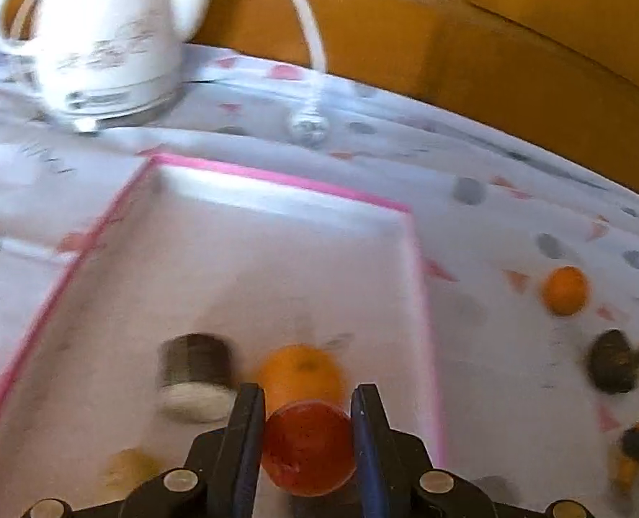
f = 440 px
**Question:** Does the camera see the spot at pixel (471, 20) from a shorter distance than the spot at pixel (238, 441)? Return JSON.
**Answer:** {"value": false}

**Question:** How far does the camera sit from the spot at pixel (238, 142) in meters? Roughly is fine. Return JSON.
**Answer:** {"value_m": 0.35}

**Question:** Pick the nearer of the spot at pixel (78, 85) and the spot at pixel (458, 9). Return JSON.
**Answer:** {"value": "spot at pixel (78, 85)"}

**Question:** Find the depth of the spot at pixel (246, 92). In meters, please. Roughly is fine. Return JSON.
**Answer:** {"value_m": 0.46}

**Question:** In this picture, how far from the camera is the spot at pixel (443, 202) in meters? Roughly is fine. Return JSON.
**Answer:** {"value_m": 0.38}

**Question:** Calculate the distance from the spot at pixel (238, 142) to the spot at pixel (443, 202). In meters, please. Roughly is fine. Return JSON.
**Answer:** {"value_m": 0.18}

